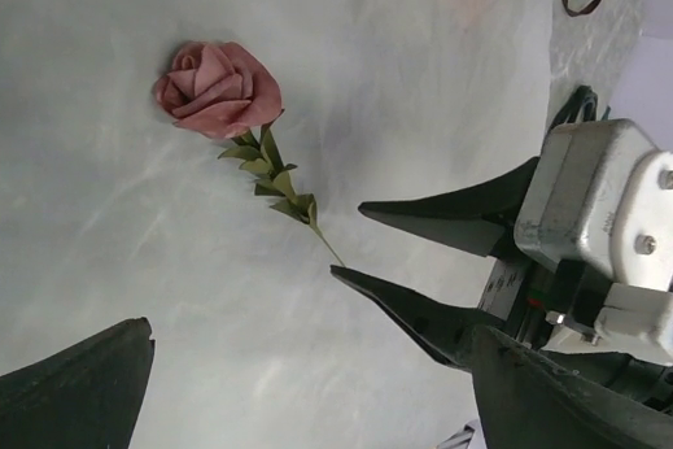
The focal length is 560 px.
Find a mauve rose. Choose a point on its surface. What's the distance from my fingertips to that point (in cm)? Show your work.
Where the fingertips would meet: at (308, 334), depth ≈ 14.9 cm
Mauve rose: at (217, 92), depth ≈ 23.5 cm
Forward = object depth - fingertip depth = 23.5 - 14.9 = 8.6 cm
Right of the fingertips ≈ -4.2 cm
Down from the fingertips ≈ -9.1 cm
Distance = √(forward² + right² + down²) = √(8.6² + (-4.2)² + (-9.1)²) = 13.2 cm
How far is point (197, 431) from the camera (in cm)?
36.2
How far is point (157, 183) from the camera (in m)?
0.268
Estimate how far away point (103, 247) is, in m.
0.258
